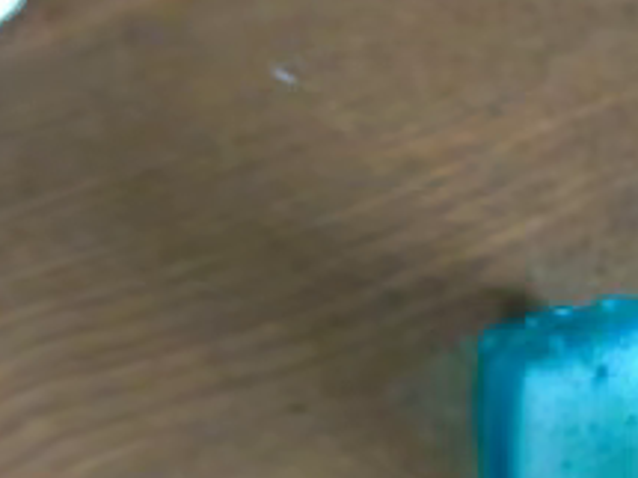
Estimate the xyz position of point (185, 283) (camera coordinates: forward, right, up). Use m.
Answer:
(0.260, -0.032, -0.011)

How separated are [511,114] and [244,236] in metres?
0.08

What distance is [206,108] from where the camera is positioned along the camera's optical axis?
263mm

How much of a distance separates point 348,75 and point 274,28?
2.3 cm

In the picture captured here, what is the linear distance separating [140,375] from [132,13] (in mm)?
94

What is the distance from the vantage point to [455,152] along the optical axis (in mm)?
251

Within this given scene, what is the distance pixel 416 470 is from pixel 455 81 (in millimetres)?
101

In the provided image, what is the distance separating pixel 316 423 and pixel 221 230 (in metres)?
0.06

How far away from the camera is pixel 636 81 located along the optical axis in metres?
0.24

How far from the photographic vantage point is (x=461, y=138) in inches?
9.89

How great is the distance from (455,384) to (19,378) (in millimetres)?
110

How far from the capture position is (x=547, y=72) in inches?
9.80

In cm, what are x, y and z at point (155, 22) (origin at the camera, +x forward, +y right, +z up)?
(26.8, -4.1, 5.7)

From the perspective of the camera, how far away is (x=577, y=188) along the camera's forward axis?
0.24 meters

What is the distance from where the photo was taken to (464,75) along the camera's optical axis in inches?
9.94

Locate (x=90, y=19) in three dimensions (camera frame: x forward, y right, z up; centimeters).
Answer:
(27.1, -5.8, 5.8)

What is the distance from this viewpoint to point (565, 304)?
0.793 feet

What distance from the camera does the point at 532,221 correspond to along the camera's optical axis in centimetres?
24.6
